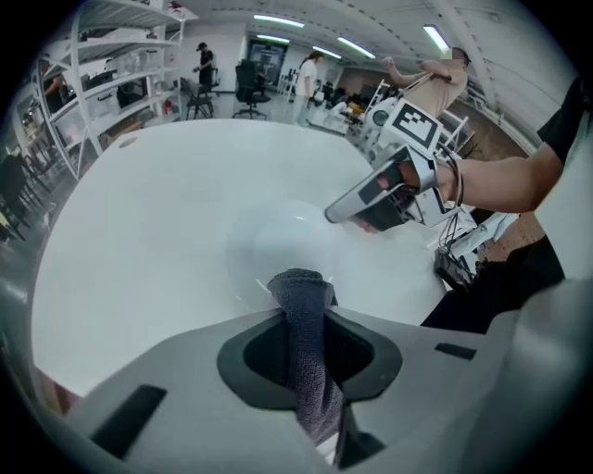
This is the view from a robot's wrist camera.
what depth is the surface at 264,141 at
around 30.3 centimetres
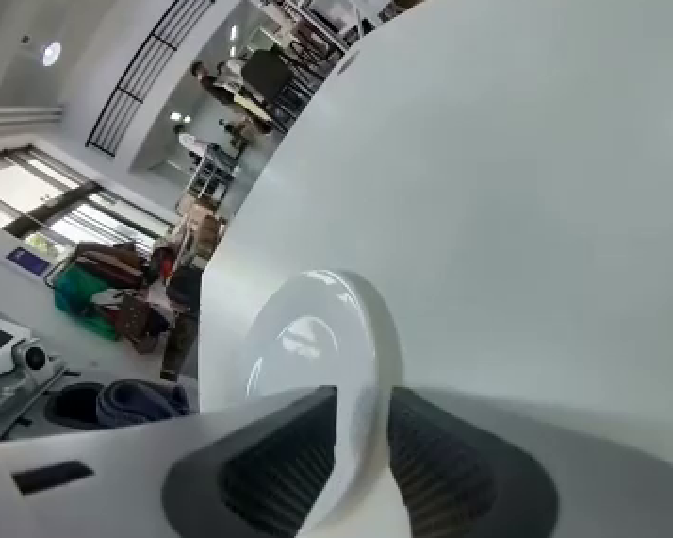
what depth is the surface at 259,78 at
around 242.3 centimetres
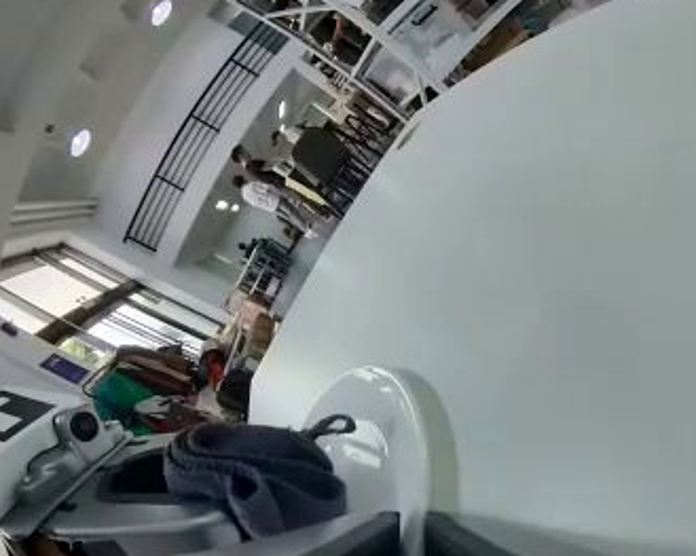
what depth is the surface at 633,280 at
around 8.7 centimetres
